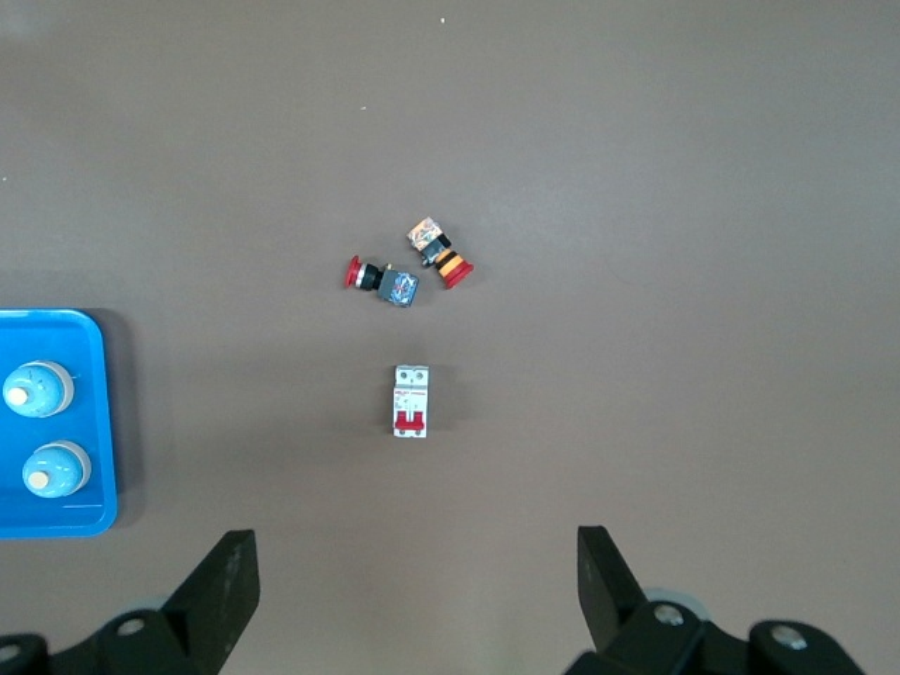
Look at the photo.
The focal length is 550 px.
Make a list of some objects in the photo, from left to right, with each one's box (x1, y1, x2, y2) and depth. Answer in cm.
1. blue plastic tray: [0, 309, 118, 539], 61.9 cm
2. blue bottle: [3, 361, 75, 418], 58.9 cm
3. blue bottle: [22, 440, 91, 498], 60.5 cm
4. small toy figure: [345, 256, 419, 307], 59.7 cm
5. small toy figure: [392, 366, 429, 437], 57.8 cm
6. small toy figure: [406, 217, 474, 288], 59.4 cm

